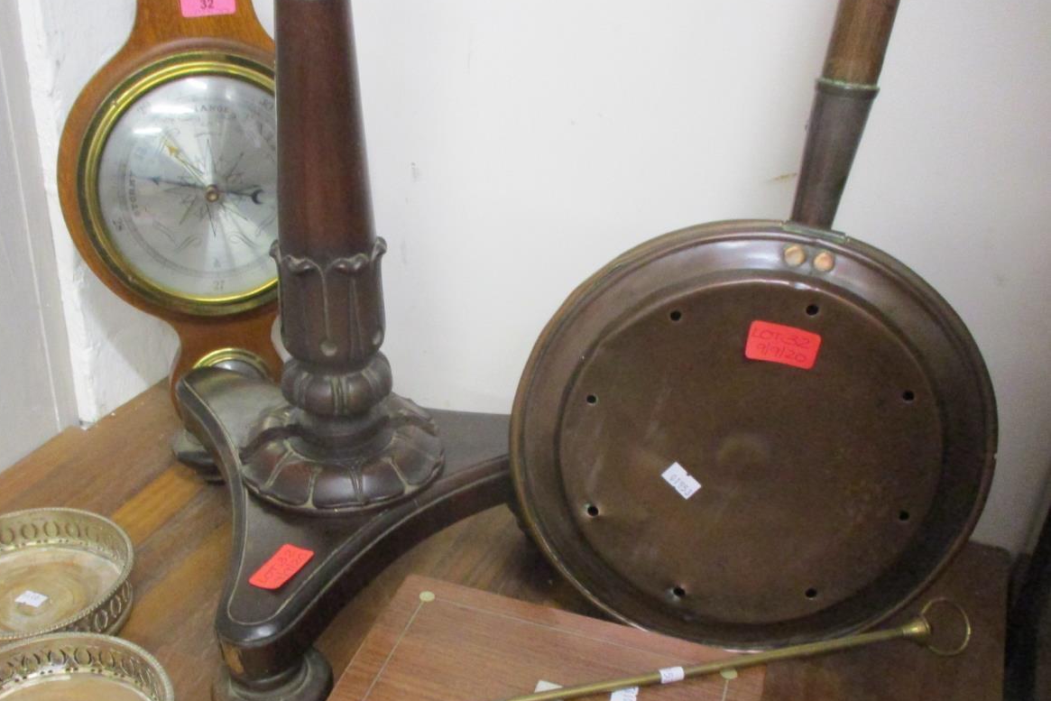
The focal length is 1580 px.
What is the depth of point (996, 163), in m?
1.063
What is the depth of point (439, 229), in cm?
128.1
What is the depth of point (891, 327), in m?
0.967
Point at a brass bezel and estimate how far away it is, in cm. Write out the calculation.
Pixel: (95, 157)
Opposite edges: (157, 306), (162, 59)
Span in the image = sqrt((162 - 157)**2 + (306 - 59)**2) = 247 px
Actual span ~ 18.6 cm
Depth = focal length * actual span / span in the image = 1580 * 18.6 / 247 = 119.0 cm
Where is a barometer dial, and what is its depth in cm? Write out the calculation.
Pixel: (188, 182)
Opposite edges: (185, 55), (190, 312)
Span in the image = sqrt((190 - 185)**2 + (312 - 55)**2) = 257 px
Actual span ~ 19.7 cm
Depth = focal length * actual span / span in the image = 1580 * 19.7 / 257 = 121.1 cm
